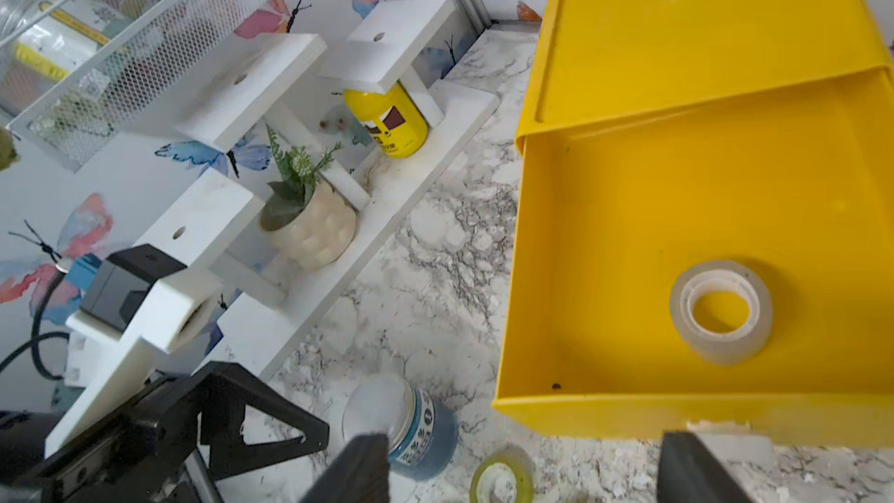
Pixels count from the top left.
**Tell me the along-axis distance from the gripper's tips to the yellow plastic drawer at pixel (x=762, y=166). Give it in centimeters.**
roughly 19.2 cm

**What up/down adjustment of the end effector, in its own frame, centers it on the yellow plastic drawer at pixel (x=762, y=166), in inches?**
down by 0.9 in

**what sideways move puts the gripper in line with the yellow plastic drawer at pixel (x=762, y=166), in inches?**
right by 5.7 in

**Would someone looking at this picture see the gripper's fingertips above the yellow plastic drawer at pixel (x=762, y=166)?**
no

